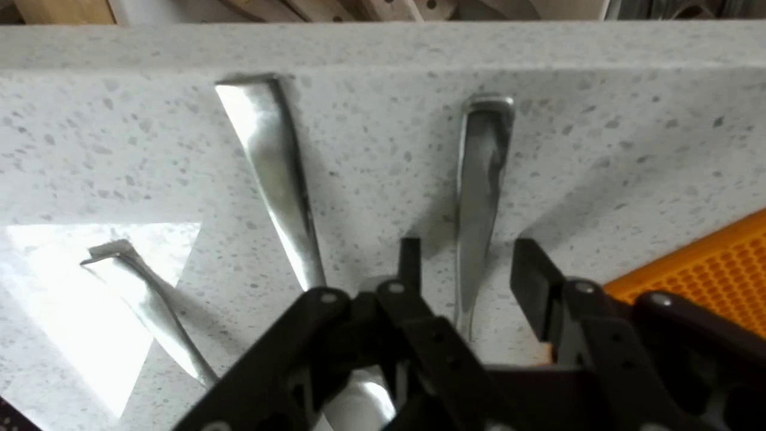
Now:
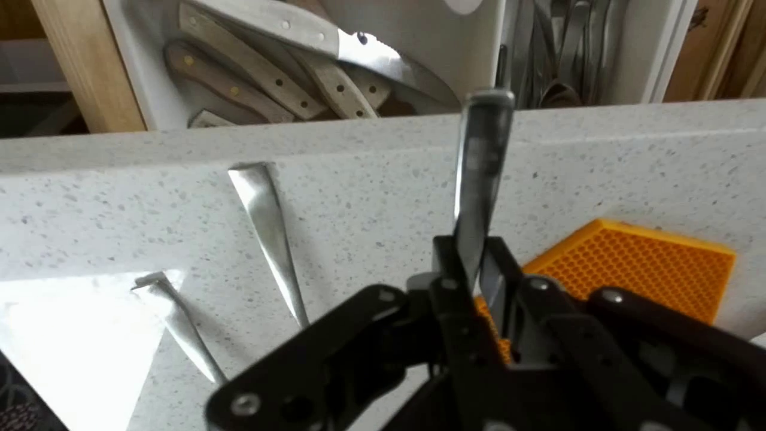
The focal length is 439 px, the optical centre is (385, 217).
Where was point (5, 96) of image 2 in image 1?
out of view
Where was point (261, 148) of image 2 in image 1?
[273, 53]
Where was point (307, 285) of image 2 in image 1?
[335, 270]
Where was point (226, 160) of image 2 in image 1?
[214, 68]
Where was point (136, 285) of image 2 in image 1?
[91, 257]
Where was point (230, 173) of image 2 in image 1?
[218, 91]
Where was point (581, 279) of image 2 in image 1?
[739, 284]
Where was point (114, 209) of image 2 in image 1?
[38, 142]
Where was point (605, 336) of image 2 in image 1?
on the gripper
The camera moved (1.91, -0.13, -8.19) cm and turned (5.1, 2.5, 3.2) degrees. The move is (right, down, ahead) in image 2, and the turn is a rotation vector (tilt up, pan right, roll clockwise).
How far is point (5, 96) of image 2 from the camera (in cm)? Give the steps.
Match in image 1: out of view, so can't triangulate
Depth by eye ≈ 60.4 cm
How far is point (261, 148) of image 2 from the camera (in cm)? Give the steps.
Match in image 1: (273, 53)
Lens distortion: small
Without the rotation = (273, 53) rotated by (-5.1, -2.5, -3.2) degrees = (248, 101)
Parallax in y = 101 - 148 = -47 px
Pixels from centre = 101 - 217 = -116 px
Depth = (focal length * move down - pixels from centre * move ahead) / parallax = (439 * (-0.13) - (-116) * (-8.19)) / (-47) = (-57.07 - 950.04) / (-47) = -1007.11 / (-47) = 21.4 cm
